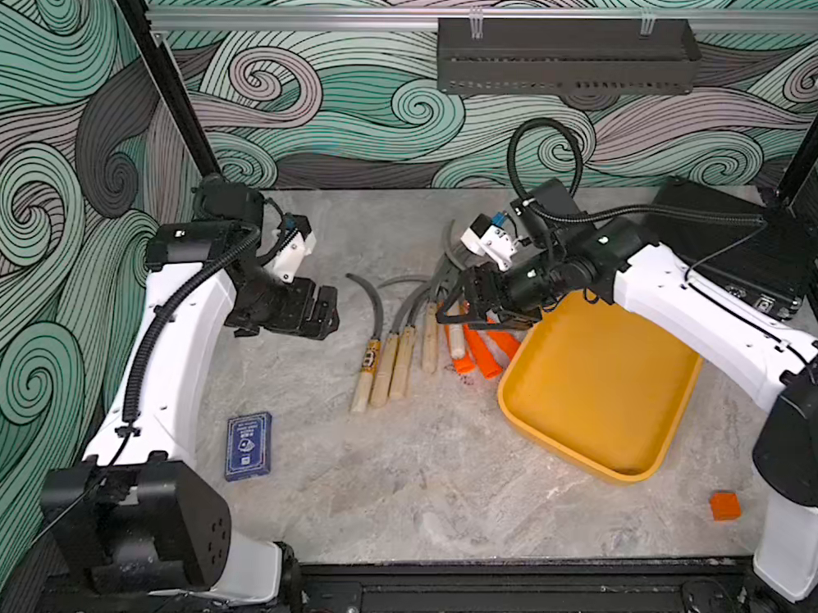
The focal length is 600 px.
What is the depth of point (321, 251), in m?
1.148
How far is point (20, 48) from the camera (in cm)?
73.5
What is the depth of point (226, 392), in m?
0.951
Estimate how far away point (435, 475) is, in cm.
86.6
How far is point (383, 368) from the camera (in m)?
0.960
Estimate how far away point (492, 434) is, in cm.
90.6
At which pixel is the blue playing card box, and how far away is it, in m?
(249, 435), 0.884 m
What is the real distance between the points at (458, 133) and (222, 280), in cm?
71.5
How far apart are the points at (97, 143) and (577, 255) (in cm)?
73.8
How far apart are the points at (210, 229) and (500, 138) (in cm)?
72.9
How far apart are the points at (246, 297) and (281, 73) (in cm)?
57.8
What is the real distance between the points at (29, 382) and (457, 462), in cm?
57.0
